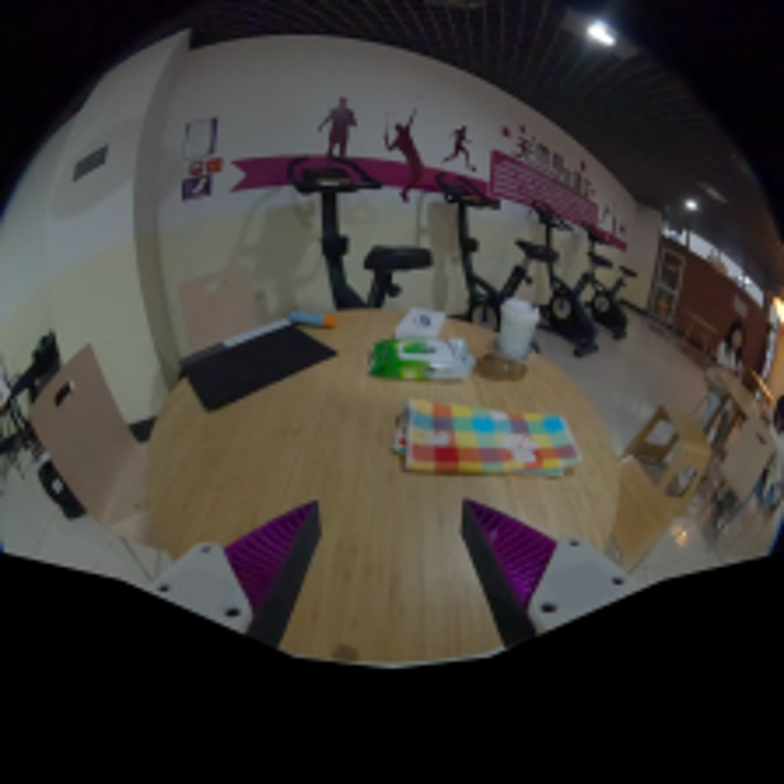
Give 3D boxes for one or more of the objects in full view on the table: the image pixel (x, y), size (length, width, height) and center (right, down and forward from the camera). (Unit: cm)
- colorful checkered cloth: [432, 439], [29.4, 12.5, 2.3], [15.5, 7.8, 46.1] cm

